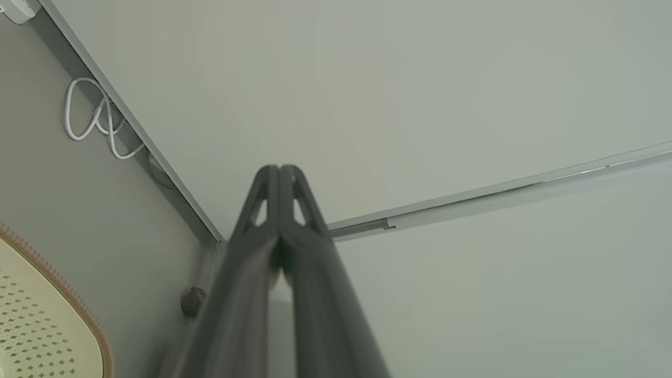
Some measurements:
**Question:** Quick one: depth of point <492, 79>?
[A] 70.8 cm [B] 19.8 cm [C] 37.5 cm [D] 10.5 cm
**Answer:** A

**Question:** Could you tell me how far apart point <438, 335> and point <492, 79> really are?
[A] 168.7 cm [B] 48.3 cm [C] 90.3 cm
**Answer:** C

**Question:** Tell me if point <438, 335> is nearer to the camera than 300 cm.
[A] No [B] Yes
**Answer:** B

